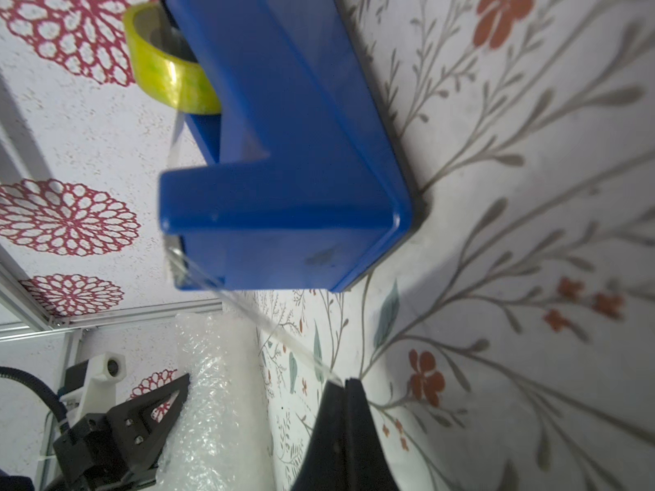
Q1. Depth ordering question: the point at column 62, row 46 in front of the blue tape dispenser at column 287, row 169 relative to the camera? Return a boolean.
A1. false

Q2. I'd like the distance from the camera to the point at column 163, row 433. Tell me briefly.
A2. 28.8 cm.

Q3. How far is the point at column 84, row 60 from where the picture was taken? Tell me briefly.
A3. 35.7 cm.

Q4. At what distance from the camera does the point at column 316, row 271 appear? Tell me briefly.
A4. Looks like 9.7 cm.

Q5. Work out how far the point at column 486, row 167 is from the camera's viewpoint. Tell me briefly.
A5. Maybe 6.2 cm.

